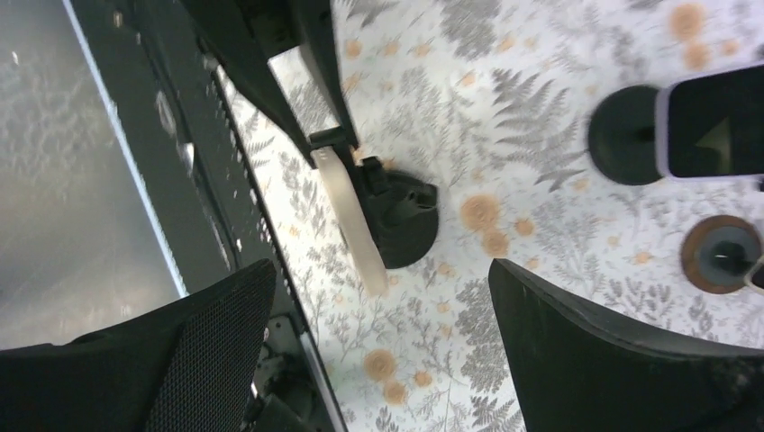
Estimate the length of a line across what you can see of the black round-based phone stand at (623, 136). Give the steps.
True span: about 10.7 cm
Endpoints: (622, 89), (625, 185)
Span in pixels = sqrt((625 - 622)^2 + (185 - 89)^2) = 96 px
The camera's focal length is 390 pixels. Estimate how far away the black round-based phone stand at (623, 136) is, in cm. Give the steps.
Depth = focal length * true span / span in pixels = 390 * 10.7 / 96 = 43.5 cm
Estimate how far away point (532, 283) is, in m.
0.113
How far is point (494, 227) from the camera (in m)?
0.457
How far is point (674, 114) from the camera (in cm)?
28.3
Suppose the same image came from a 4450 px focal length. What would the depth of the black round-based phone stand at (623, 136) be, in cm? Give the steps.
Depth = focal length * true span / span in pixels = 4450 * 10.7 / 96 = 496.0 cm
